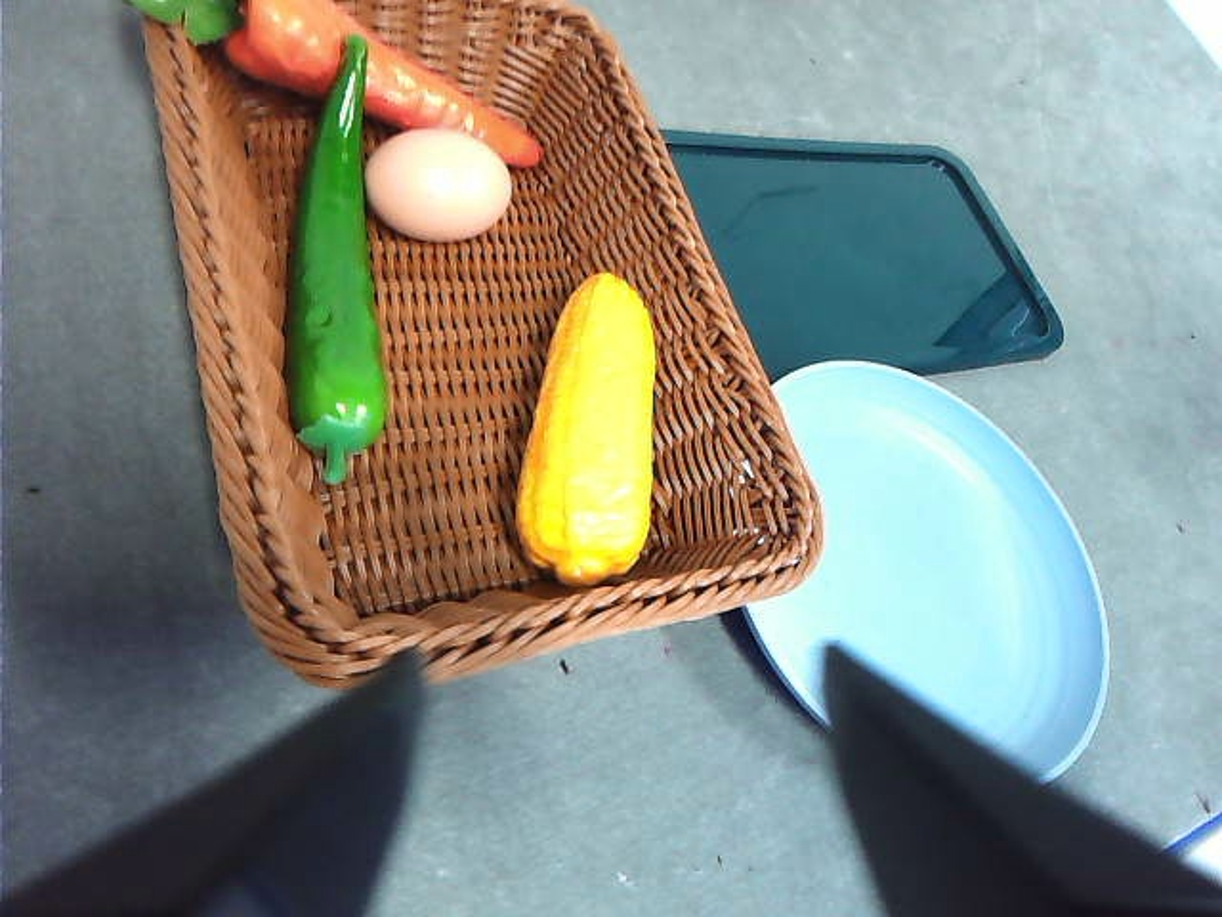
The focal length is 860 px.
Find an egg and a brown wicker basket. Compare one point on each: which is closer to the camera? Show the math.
Egg: at (440, 186), depth: about 34.8 cm
Brown wicker basket: at (388, 562), depth: about 30.5 cm
Depths: 30.5 < 34.8
Closer to the camera: brown wicker basket
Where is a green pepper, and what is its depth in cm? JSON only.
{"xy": [337, 377], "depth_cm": 29.2}
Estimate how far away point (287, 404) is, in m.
0.30
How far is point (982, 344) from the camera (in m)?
0.51
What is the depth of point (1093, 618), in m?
0.41
